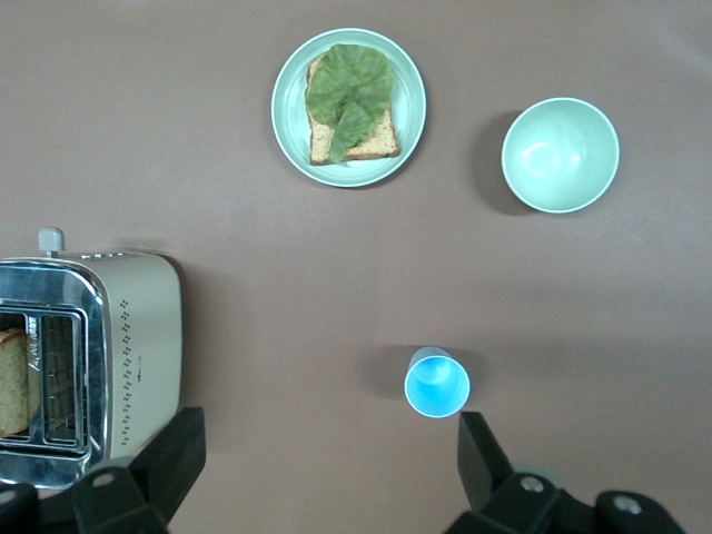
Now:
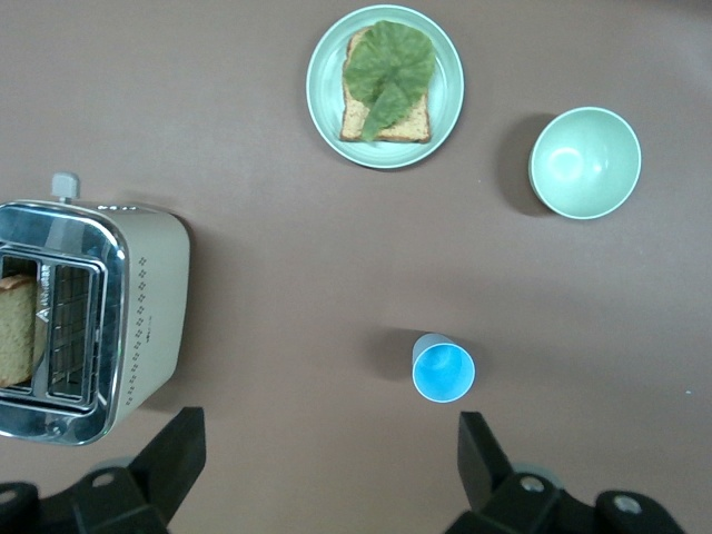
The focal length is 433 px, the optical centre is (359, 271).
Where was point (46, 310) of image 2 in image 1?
[36, 360]
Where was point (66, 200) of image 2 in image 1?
[52, 254]
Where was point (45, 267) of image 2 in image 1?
[31, 319]
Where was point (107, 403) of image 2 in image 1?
[99, 444]
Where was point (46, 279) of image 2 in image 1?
[33, 330]
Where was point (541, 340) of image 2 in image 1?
[543, 343]
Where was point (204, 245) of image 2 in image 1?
[194, 282]
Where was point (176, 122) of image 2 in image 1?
[156, 168]
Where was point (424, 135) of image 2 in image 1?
[392, 148]
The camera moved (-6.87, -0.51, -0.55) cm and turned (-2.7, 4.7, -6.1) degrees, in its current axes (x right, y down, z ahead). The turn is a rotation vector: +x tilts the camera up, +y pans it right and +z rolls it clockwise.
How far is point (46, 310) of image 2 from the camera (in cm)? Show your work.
Same point in image 1: (36, 360)
Lens distortion: small
With the camera's turn undone = (36, 360) rotated by (2.7, -4.7, 6.1) degrees = (-28, 306)
Shift in x = -28 - 46 = -74 px
Pixels from centre = -28 - 359 = -387 px
Depth = (focal length × move right - pixels from centre × move ahead) / shift = (433 × (-6.87) - (-387) × (-0.55)) / (-74) = (-2974.71 - 212.85) / (-74) = -3187.56 / (-74) = 43.1 cm
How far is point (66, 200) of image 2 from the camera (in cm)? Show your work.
Same point in image 1: (52, 254)
Lens distortion: small
With the camera's turn undone = (52, 254) rotated by (2.7, -4.7, 6.1) degrees = (-1, 195)
Shift in x = -1 - 66 = -67 px
Pixels from centre = -1 - 359 = -360 px
Depth = (focal length × move right - pixels from centre × move ahead) / shift = (433 × (-6.87) - (-360) × (-0.55)) / (-67) = (-2974.71 - 198) / (-67) = -3172.71 / (-67) = 47.4 cm
